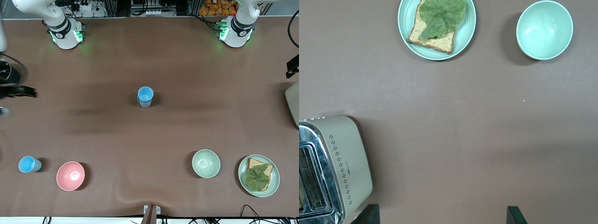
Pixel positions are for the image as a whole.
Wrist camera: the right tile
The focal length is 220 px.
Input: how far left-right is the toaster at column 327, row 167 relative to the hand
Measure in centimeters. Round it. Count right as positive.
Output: -26
